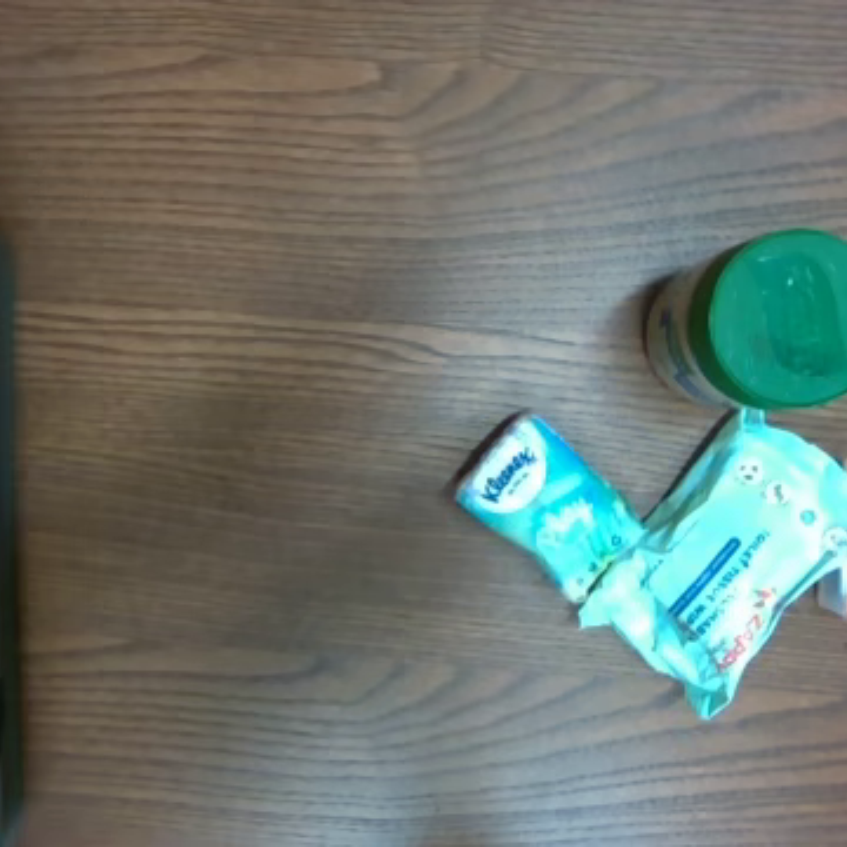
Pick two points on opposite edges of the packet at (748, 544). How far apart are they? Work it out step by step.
True size ~ 12.1 cm
Endpoints: (651, 664), (822, 454)
Size in the image = sqrt((822 - 651)**2 + (664 - 454)**2) = 271 px
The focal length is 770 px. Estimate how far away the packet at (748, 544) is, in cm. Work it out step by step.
Distance from the camera = focal length * true size / size in the image = 770 * 12.1 / 271 = 34.4 cm
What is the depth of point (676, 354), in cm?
31.1
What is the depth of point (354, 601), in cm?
37.0
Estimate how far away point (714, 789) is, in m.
0.367
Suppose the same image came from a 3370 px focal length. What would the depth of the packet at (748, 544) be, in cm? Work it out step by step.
Distance from the camera = focal length * true size / size in the image = 3370 * 12.1 / 271 = 150.5 cm
